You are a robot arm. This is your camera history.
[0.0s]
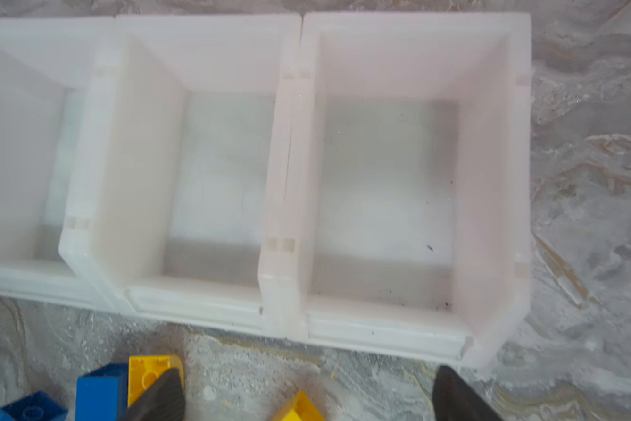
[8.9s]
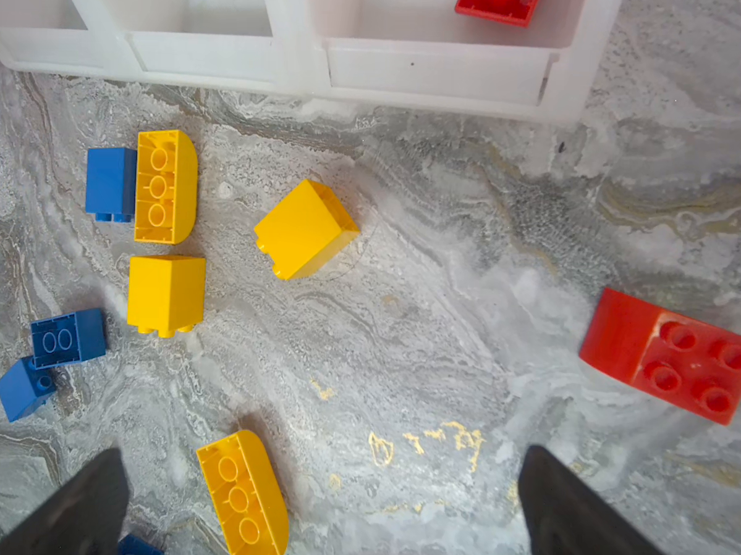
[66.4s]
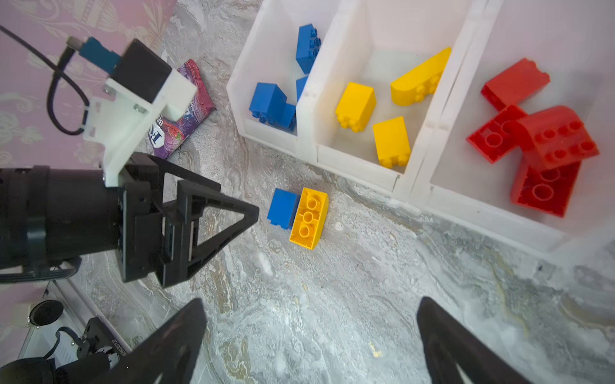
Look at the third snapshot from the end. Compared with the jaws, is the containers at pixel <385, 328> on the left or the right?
Right, no doubt.

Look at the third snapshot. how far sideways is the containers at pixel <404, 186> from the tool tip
Around 9.1 centimeters to the right.

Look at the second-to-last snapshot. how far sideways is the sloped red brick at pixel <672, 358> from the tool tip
Just about 13.8 centimeters to the right.

